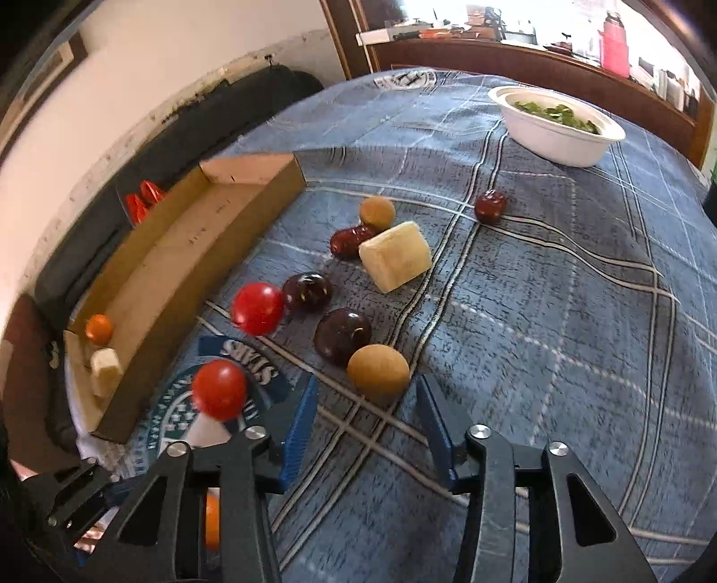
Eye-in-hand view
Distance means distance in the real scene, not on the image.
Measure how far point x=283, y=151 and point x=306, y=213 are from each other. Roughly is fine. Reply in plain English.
A string stretched from point x=283, y=151 to point x=306, y=213 would measure 18 centimetres.
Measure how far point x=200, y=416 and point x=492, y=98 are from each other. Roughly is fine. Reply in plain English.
A string stretched from point x=200, y=416 to point x=492, y=98 would measure 36 centimetres.
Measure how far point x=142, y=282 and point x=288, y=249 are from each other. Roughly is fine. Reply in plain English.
A string stretched from point x=142, y=282 to point x=288, y=249 would measure 20 centimetres.
